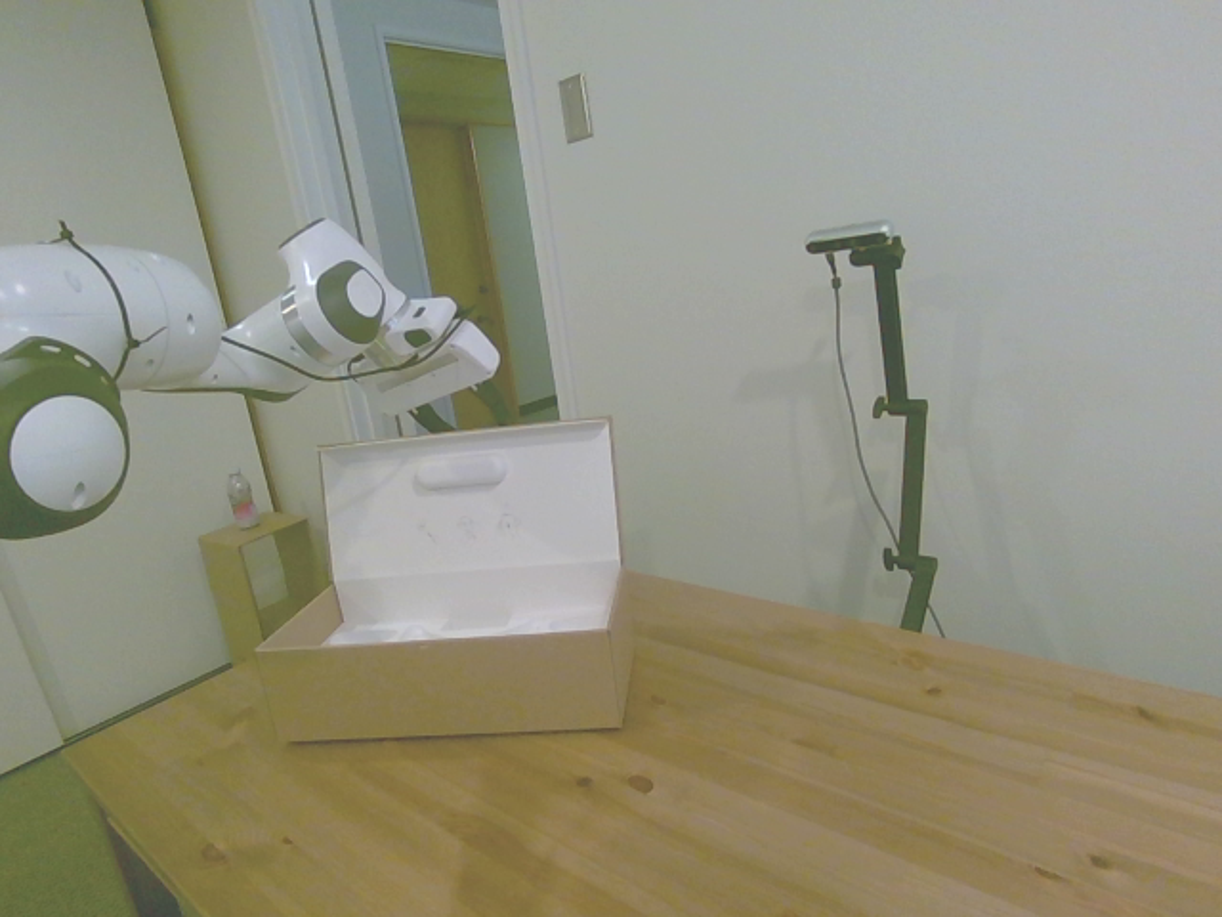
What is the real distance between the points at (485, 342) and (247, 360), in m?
0.264
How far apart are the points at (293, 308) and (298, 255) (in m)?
0.073
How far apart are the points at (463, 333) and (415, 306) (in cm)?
7.3
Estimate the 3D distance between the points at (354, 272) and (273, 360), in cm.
12.6
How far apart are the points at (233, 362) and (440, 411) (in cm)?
29.4
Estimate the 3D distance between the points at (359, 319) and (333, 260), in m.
0.083
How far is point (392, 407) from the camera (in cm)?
100.1
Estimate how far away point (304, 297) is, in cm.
77.2
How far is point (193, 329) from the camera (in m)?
0.585
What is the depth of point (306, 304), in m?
0.770
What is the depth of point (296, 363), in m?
0.801
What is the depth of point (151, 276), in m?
0.560
